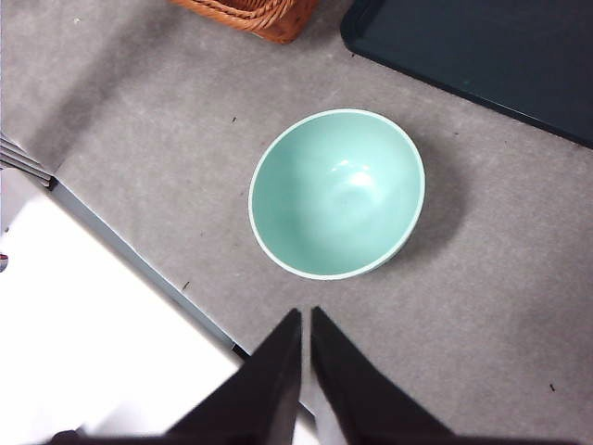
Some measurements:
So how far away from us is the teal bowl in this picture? 33.1 centimeters.
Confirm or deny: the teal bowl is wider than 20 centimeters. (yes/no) No.
